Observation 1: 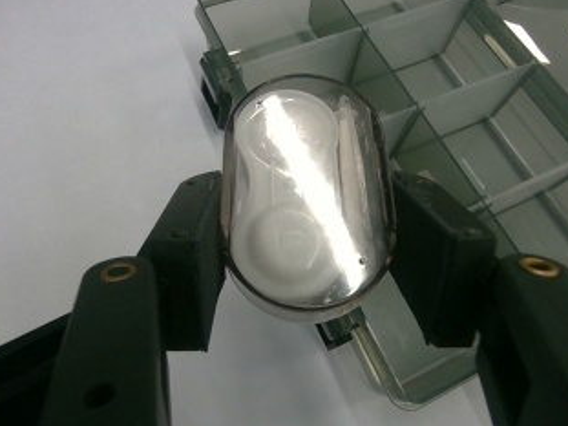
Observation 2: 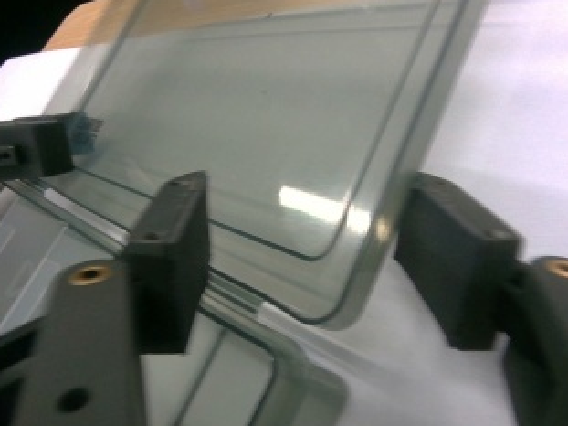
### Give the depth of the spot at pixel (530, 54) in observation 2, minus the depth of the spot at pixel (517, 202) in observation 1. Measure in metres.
-0.061 meters.

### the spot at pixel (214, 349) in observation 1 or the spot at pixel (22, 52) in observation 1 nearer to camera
The spot at pixel (214, 349) in observation 1.

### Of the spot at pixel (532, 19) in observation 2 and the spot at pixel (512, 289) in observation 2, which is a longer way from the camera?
The spot at pixel (532, 19) in observation 2.

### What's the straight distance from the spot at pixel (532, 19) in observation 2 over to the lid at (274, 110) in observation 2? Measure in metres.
0.098 meters.

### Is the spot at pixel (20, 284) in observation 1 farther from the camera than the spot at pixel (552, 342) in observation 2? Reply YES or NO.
YES.

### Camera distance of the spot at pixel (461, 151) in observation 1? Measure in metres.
0.208 meters.

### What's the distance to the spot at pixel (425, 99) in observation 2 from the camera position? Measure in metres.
0.137 meters.

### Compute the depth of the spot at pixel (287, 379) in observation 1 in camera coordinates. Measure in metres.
0.162 meters.

